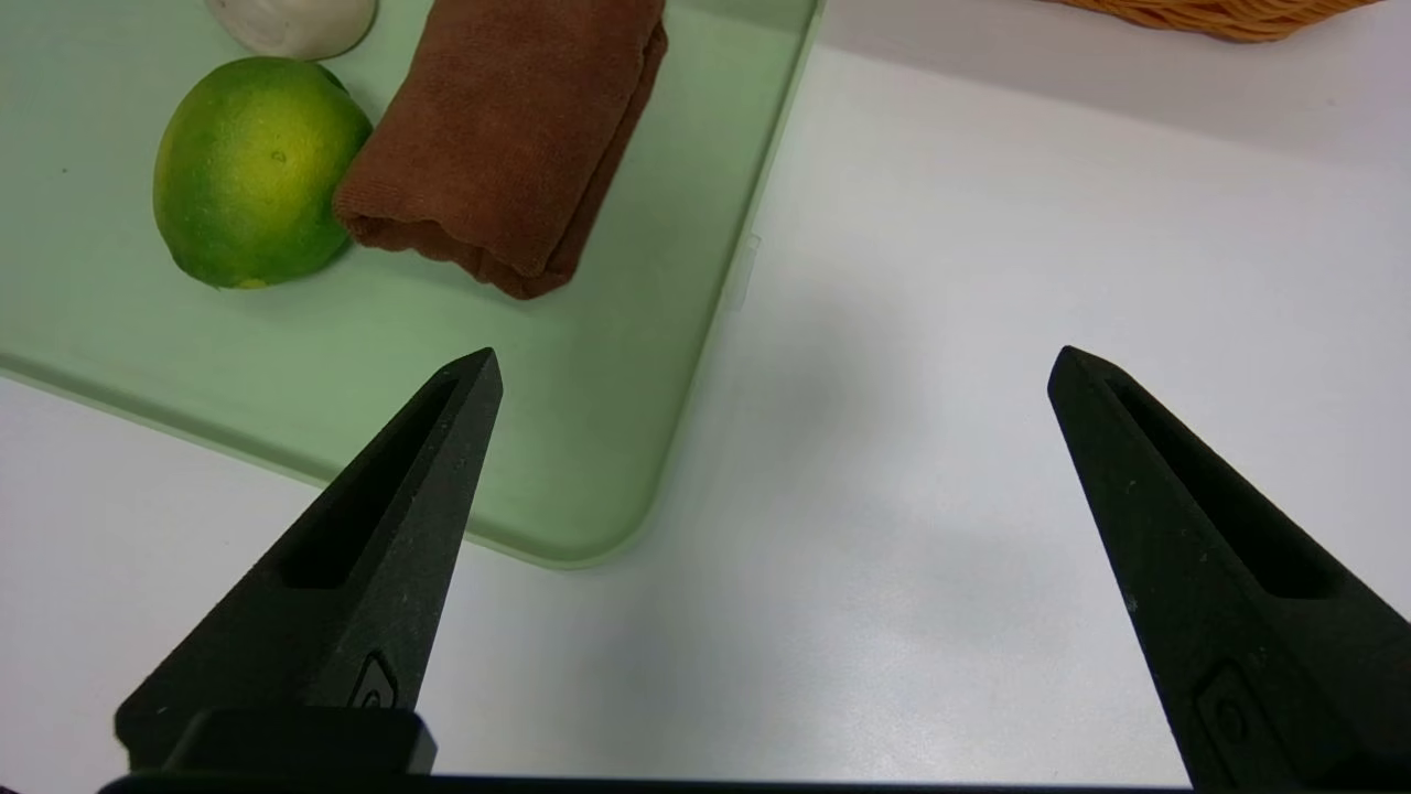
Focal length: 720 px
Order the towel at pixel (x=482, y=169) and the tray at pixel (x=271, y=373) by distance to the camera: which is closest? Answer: the towel
